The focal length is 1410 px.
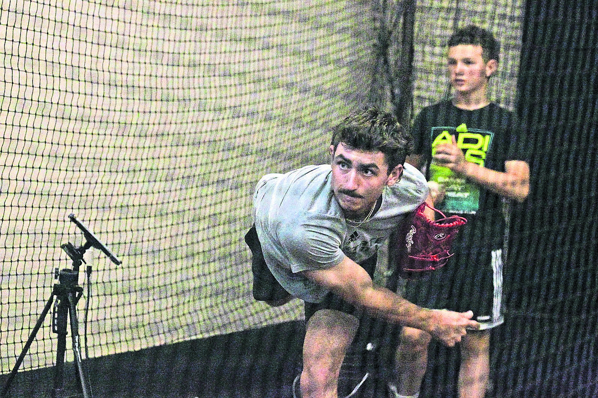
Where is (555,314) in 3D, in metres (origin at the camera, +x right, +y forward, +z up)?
(1.45, 7.97, -0.65)

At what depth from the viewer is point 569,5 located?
7402mm

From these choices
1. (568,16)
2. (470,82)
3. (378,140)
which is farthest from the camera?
(568,16)

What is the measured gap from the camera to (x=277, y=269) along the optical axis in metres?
4.86

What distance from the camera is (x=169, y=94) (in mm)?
7973

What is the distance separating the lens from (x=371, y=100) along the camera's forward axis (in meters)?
8.09

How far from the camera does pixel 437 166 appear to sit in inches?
219

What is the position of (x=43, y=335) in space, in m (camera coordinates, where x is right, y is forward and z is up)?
(-1.24, 6.84, -0.66)

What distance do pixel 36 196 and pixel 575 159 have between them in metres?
2.88

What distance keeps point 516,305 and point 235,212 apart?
168cm

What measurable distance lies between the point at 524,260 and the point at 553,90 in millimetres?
1020

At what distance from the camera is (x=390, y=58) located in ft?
25.0

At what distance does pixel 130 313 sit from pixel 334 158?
130 inches

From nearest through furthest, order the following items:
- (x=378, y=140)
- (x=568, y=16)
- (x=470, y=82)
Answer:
(x=378, y=140) < (x=470, y=82) < (x=568, y=16)

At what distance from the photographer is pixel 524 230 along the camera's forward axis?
306 inches

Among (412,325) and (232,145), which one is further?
(232,145)

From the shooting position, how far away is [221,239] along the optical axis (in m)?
8.04

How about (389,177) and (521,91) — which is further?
(521,91)

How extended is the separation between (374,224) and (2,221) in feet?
9.87

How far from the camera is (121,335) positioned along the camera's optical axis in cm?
722

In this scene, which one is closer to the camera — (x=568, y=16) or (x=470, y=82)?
(x=470, y=82)

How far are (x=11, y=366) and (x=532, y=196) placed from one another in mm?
2954

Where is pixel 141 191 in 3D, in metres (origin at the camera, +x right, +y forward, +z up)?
(-0.87, 7.81, 0.04)
